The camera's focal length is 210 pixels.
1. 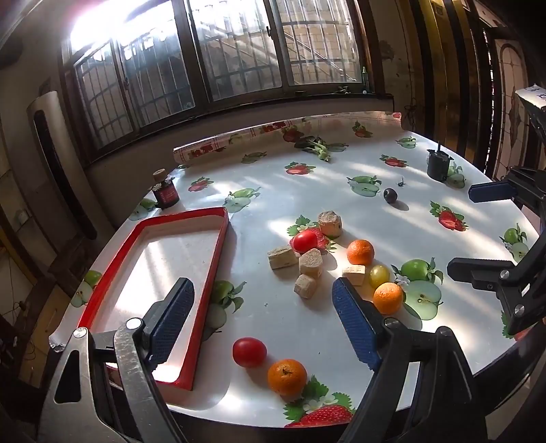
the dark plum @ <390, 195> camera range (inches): 13
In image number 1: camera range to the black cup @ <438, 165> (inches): 14
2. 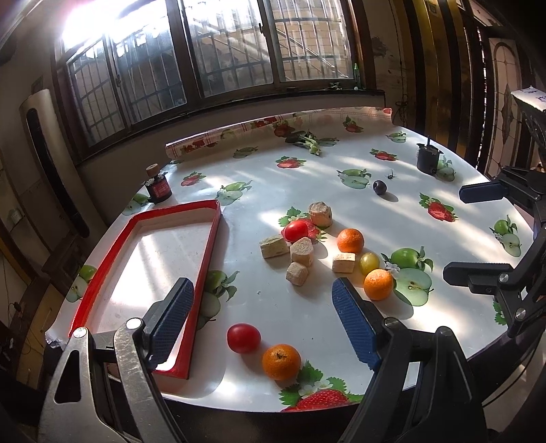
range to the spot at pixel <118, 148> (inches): 56
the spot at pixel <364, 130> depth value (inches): 26
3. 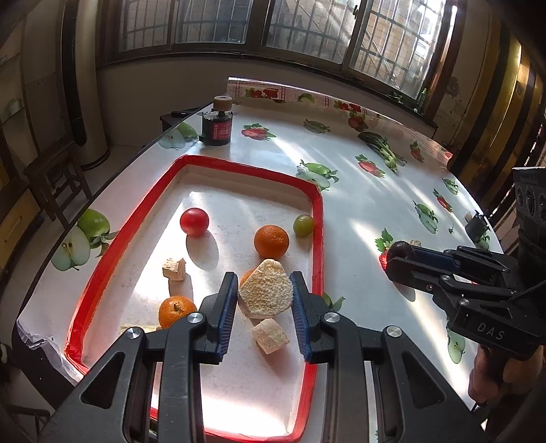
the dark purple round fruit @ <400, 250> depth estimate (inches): 5
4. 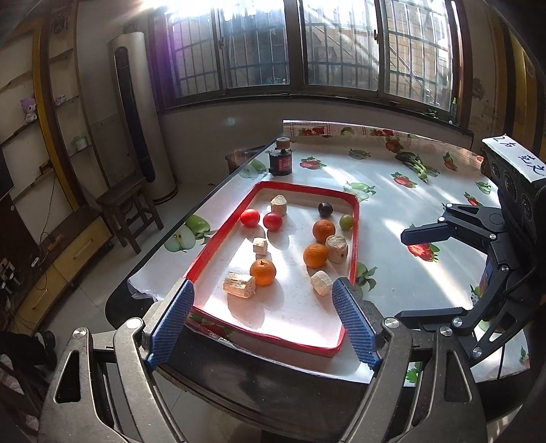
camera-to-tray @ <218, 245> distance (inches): 13
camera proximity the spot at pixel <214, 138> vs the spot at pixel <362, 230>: spot at pixel <362, 230>
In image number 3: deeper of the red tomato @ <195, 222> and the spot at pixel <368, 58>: spot at pixel <368, 58>
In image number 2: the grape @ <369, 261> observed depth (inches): 9
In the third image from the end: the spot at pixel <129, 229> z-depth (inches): 15
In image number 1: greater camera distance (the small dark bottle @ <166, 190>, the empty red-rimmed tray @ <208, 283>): small dark bottle
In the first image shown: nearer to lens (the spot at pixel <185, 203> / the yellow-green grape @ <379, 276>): yellow-green grape @ <379, 276>
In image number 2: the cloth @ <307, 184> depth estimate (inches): 17
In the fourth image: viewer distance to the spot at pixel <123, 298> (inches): 10
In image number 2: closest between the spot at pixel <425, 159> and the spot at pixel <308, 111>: spot at pixel <425, 159>
